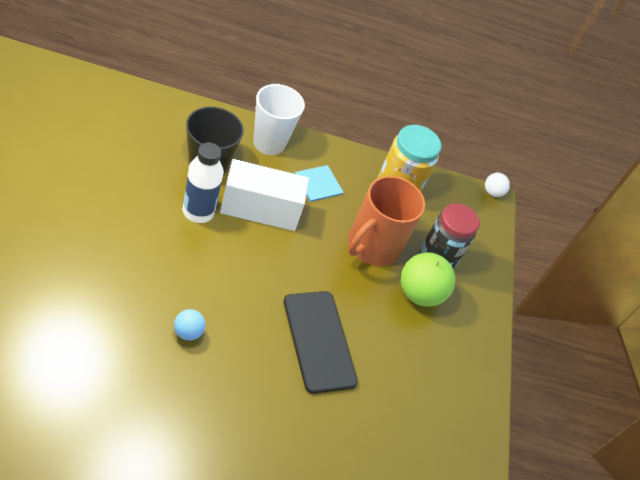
Are the camera and the cup seen at <214, 131> separated by more than 60 inches?
A) No B) Yes
Answer: A
If you stretched a string from the jar seen at <412, 155> straight to the cup seen at <214, 131>, how long would it be?
A) 50 inches B) 12 inches C) 104 inches D) 25 inches
Answer: B
Along the viewing direction, how far away is the tile seen at <320, 183>?
A) 50 inches B) 33 inches C) 22 inches
Answer: A
what is distance of the jar seen at <412, 155> to the camera
A) 47 inches B) 81 inches C) 139 inches
Answer: A
How far does pixel <220, 172> sit from the tile seen at <320, 183>?
A) 16 inches B) 8 inches
Answer: B
